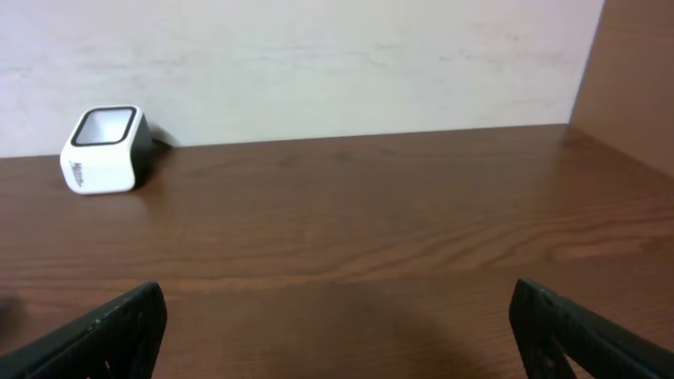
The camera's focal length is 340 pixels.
distance camera to the spot at [583, 186] (m):
0.45
farther of the spot at [532, 88] and the spot at [634, 79]:
spot at [532, 88]
the spot at [670, 176] z-depth (m):
0.47
straight-line distance the spot at [532, 88] to the spot at [471, 194] (m):
0.29
the spot at [67, 52] depth value (m):
0.49
Distance (the spot at [445, 182], the spot at [583, 186]) (m):
0.18
